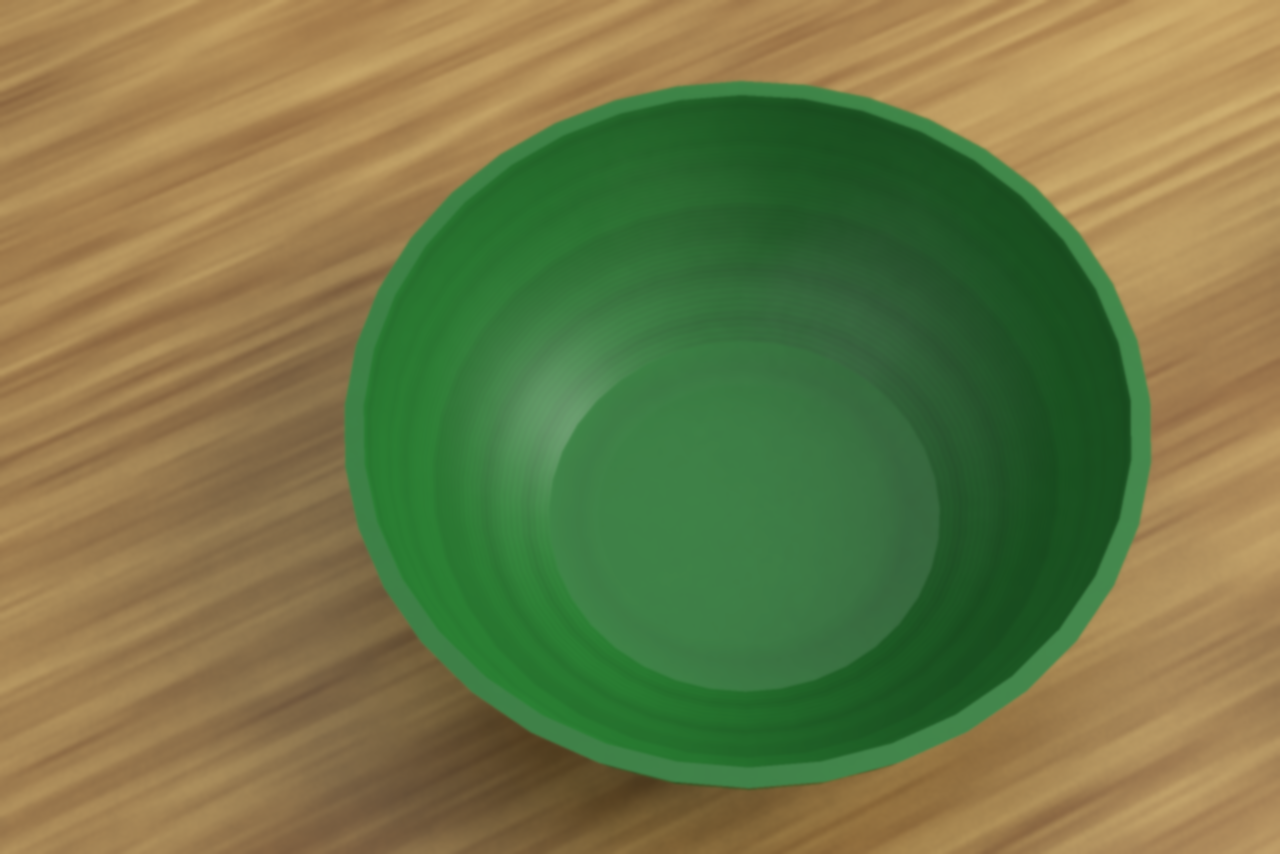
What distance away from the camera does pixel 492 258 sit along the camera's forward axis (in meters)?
0.37

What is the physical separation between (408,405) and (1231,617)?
5.51 inches

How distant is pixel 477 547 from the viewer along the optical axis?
35.6 cm

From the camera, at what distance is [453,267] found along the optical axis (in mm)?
361

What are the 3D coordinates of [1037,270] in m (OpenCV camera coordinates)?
(0.065, -0.026, 0.357)

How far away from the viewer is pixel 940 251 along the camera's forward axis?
0.37 metres

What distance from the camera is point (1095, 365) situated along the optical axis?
347 millimetres

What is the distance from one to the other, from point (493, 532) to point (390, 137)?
93 mm

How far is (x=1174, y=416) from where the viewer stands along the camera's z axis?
38.0 cm

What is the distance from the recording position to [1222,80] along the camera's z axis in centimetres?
41.4

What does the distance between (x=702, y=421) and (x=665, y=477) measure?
0.041 ft

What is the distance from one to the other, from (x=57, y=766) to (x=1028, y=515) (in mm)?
163

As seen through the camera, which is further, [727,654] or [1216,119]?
[1216,119]

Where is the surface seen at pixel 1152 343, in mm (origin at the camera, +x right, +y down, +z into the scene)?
(91, -15, 387)

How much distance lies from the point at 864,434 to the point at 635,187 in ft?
0.19

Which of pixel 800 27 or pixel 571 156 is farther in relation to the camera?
pixel 800 27

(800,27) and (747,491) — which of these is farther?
(800,27)

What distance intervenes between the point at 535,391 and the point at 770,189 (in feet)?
0.17

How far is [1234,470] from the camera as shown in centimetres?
37.5

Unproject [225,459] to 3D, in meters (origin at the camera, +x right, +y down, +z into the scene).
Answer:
(-0.072, 0.006, 0.383)

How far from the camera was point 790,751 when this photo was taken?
332 mm
